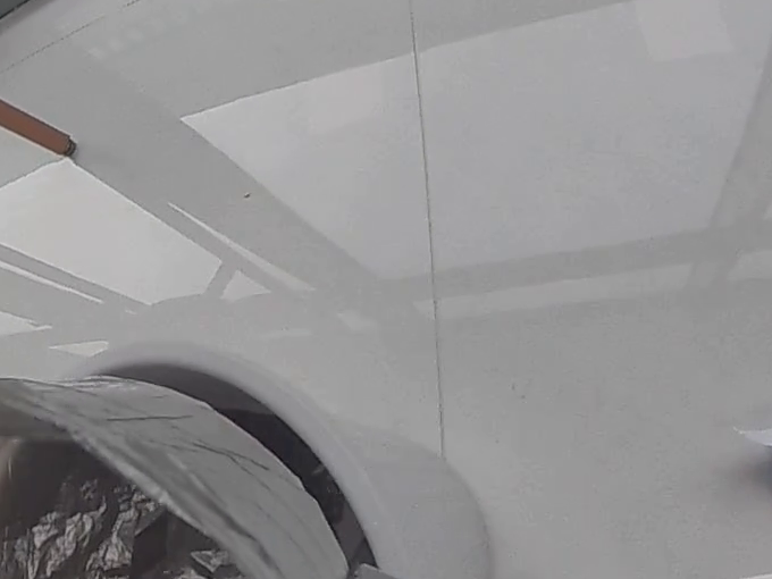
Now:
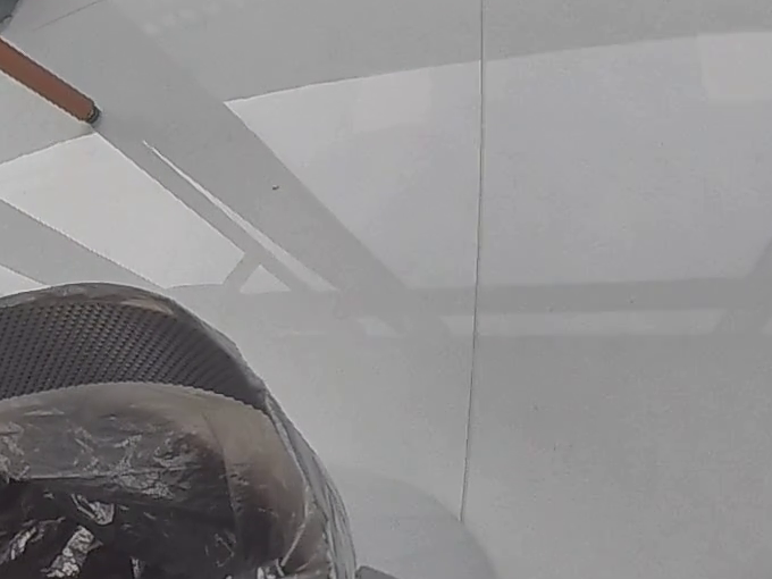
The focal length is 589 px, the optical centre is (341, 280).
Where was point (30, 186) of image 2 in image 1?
[9, 219]
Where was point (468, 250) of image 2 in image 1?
[424, 233]
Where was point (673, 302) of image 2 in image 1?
[610, 258]
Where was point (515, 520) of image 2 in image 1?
[494, 465]
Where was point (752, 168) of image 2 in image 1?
[669, 132]
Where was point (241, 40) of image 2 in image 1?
[198, 64]
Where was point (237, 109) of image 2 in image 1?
[195, 124]
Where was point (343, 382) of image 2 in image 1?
[327, 363]
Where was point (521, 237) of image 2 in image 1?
[470, 217]
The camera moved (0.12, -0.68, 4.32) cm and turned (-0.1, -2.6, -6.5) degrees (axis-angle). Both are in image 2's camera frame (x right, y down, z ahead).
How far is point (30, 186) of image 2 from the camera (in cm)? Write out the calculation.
In image 1: (9, 219)
Lens distortion: too large to triangulate
Depth by eye ≈ 58.3 cm
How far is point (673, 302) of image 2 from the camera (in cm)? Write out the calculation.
In image 1: (610, 258)
Lens distortion: too large to triangulate
Depth by eye ≈ 30.8 cm
